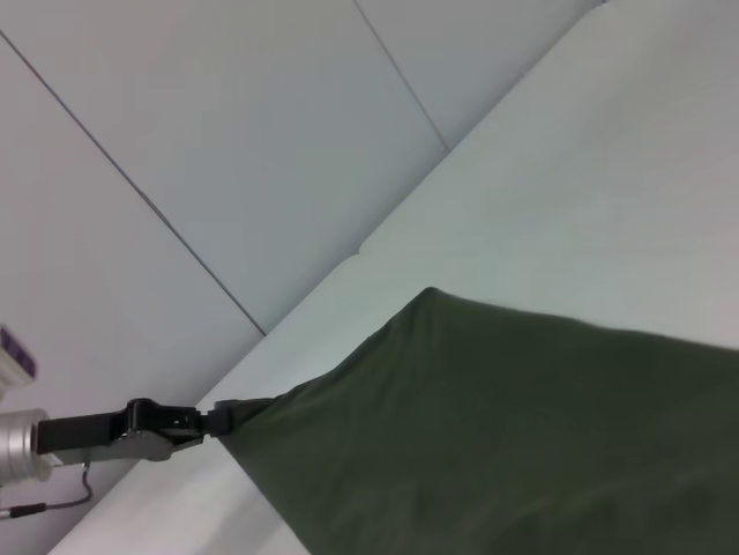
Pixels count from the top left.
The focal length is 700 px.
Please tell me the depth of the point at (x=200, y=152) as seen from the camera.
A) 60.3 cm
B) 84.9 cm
B) 84.9 cm

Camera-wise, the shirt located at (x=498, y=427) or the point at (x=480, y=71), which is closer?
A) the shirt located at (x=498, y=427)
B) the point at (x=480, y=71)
A) the shirt located at (x=498, y=427)

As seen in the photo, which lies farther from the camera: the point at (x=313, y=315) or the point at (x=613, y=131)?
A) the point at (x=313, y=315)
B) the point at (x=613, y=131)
A) the point at (x=313, y=315)

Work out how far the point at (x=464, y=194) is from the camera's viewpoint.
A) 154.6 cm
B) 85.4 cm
B) 85.4 cm

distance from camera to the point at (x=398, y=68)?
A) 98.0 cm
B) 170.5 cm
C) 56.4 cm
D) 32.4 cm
A) 98.0 cm

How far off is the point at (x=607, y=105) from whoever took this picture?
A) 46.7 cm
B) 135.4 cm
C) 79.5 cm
C) 79.5 cm

